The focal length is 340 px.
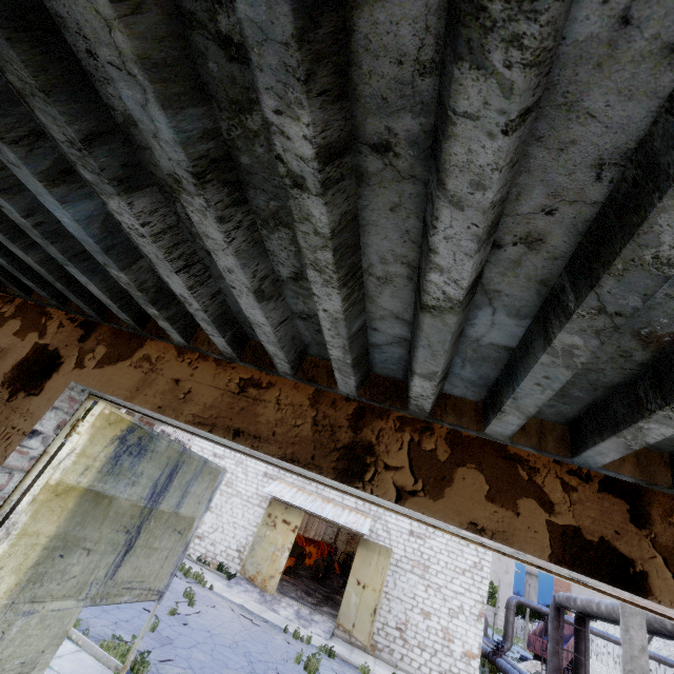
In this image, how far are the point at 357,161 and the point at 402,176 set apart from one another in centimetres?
17

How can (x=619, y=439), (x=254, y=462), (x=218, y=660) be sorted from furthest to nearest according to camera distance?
(x=254, y=462) → (x=218, y=660) → (x=619, y=439)

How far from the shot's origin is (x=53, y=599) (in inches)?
126

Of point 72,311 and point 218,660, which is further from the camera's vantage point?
point 218,660

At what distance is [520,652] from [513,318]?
222 ft

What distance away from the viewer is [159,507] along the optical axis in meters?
4.23

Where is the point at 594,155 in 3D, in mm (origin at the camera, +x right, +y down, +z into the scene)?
(703, -496, 920)

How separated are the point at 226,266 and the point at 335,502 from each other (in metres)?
20.1

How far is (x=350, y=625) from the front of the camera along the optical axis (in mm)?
15641

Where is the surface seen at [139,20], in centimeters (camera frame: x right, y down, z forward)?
(-55, -88, 94)

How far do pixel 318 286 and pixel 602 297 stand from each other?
1.07 meters

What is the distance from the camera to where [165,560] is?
451cm

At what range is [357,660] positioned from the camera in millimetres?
13773

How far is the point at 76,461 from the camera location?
3.17 meters

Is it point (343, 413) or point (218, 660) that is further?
point (218, 660)

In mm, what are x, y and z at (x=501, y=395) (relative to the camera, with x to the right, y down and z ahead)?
(931, 330, 1904)

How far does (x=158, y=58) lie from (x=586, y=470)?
2.95 m

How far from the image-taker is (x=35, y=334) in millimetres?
3406

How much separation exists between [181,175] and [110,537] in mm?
4108

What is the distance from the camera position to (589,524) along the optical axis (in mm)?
1997

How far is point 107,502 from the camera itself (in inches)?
140

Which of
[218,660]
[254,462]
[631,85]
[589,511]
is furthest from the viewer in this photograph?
[254,462]
